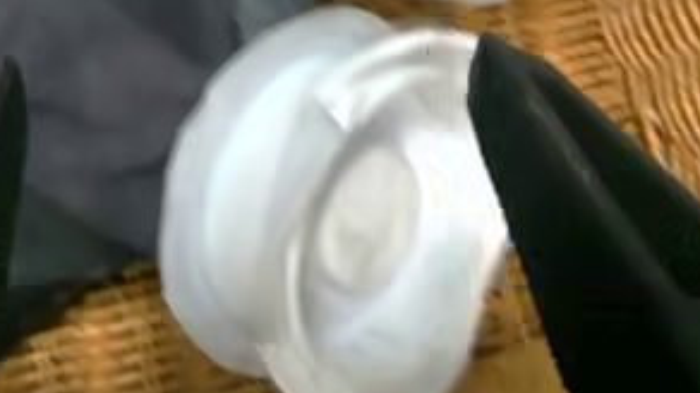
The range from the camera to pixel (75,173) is 163 millimetres.
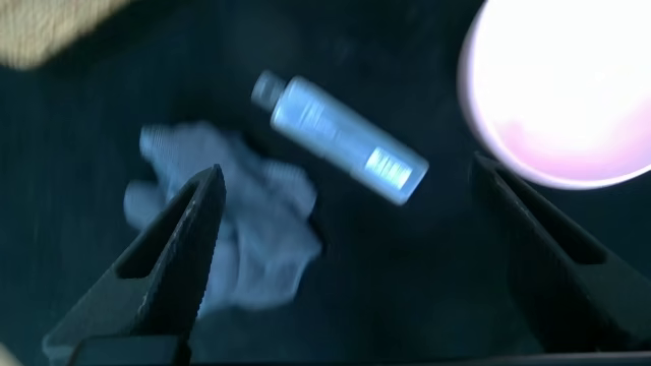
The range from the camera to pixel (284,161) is 267 millimetres.
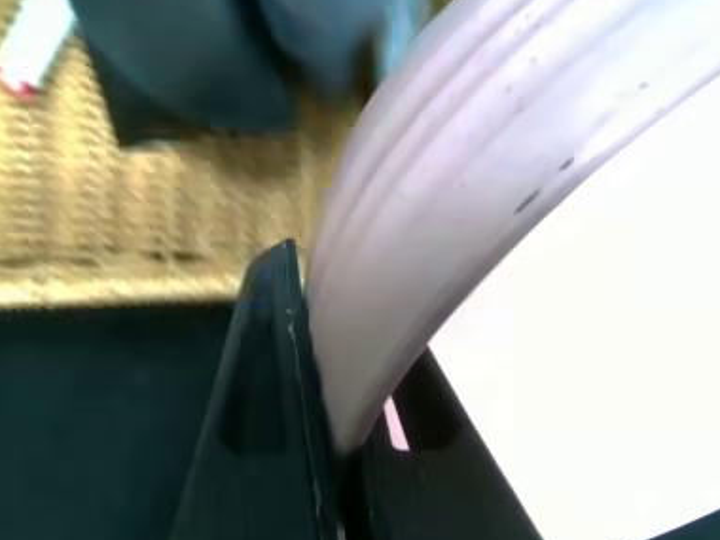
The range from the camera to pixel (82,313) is 235 millimetres.
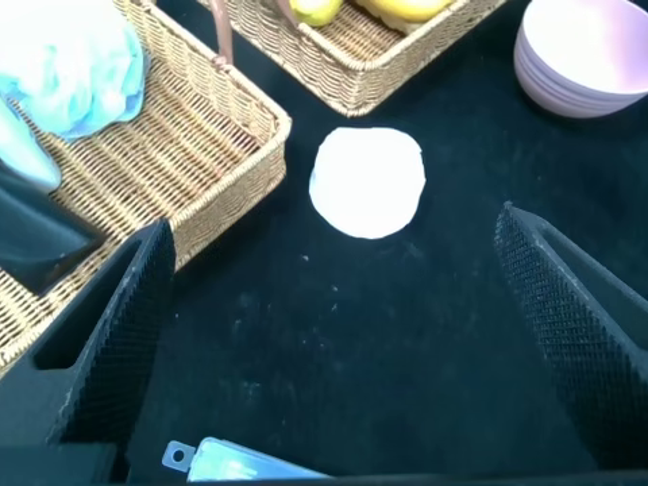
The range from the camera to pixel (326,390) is 330 millimetres.
